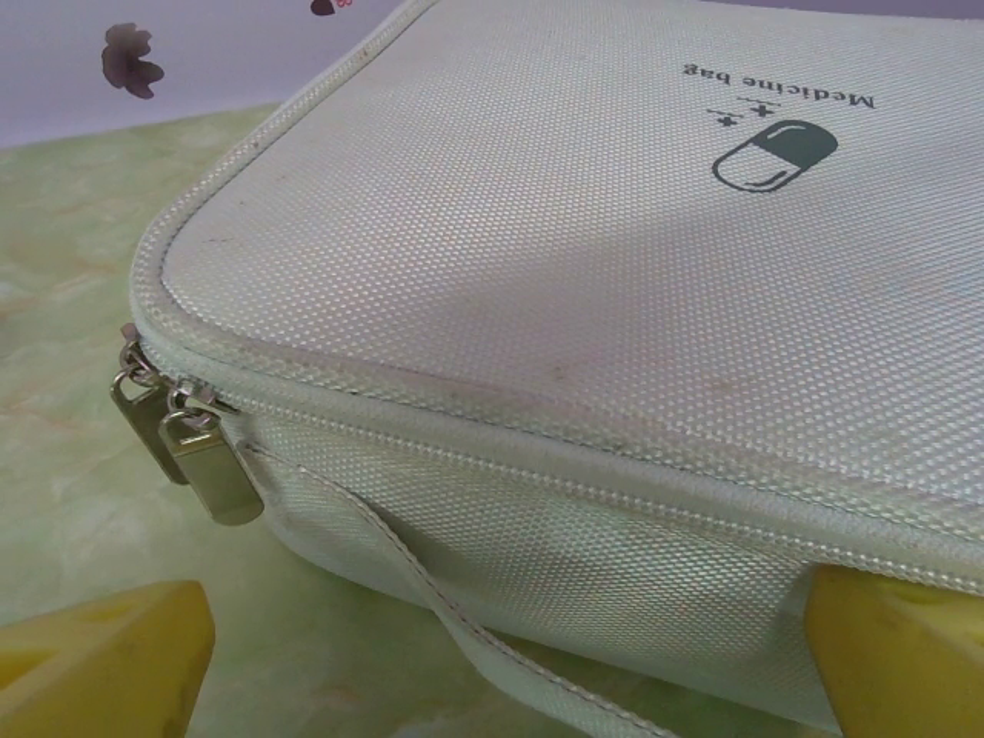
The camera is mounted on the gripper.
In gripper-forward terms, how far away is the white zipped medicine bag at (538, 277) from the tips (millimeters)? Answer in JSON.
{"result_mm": 37}
